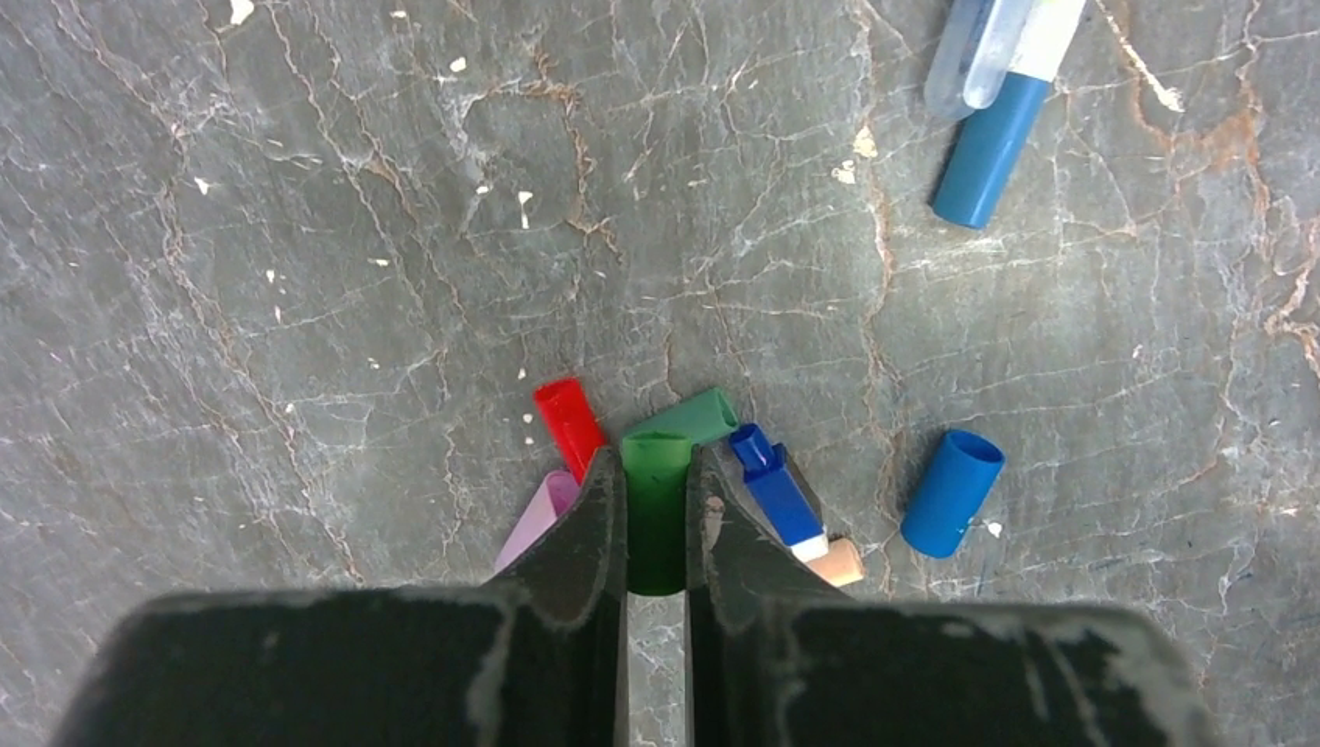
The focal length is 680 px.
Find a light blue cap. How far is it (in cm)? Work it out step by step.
Location: (953, 492)
Endpoints: (918, 552), (979, 436)
Span in the image = √((979 − 918)² + (552 − 436)²) = 131 px
Real span ≈ 3.4 cm
Depth = focal length × real span / span in the image = 680 × 3.4 / 131 = 17.6 cm
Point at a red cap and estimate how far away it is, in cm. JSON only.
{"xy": [567, 427], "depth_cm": 17.8}
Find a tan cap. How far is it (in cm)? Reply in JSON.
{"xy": [841, 562], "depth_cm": 18.6}
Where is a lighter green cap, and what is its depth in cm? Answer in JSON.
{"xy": [688, 417], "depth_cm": 17.4}
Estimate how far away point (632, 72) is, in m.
0.14
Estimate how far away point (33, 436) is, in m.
0.21
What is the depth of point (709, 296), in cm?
16.6
